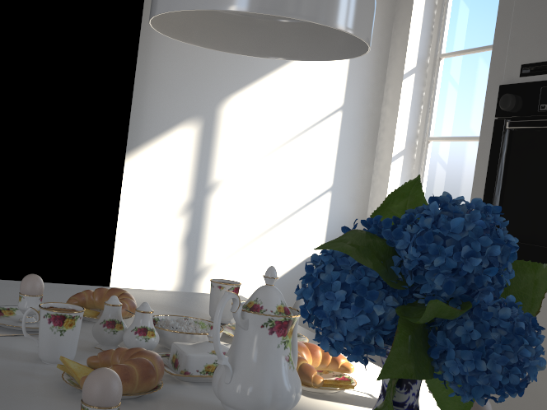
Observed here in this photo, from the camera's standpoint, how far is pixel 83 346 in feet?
4.42

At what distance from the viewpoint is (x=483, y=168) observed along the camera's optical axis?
8.91 ft

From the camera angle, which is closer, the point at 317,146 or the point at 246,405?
the point at 246,405

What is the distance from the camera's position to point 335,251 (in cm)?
72

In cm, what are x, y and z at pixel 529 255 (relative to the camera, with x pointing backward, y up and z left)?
(-245, -17, -84)

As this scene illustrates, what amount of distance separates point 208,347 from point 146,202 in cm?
260

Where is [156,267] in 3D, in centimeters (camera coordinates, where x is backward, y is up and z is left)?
(-382, -33, 62)

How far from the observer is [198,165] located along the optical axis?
3.87 m

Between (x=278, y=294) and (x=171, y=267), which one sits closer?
(x=278, y=294)

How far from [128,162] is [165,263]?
22.5 inches

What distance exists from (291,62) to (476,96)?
100 centimetres

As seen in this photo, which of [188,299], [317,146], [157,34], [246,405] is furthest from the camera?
[317,146]

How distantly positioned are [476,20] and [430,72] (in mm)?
386

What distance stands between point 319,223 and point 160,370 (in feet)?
10.3

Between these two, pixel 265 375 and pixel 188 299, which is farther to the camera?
pixel 188 299

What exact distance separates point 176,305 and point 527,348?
1.35 meters

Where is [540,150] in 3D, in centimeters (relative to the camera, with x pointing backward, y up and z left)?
(-248, 18, -88)

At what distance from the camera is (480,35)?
3.89 metres

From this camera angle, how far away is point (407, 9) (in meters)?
4.19

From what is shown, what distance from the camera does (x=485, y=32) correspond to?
12.7ft

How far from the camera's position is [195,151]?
3.86 m

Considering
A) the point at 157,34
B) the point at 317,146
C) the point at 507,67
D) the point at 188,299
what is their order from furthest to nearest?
1. the point at 317,146
2. the point at 157,34
3. the point at 507,67
4. the point at 188,299

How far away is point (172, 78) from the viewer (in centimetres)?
377
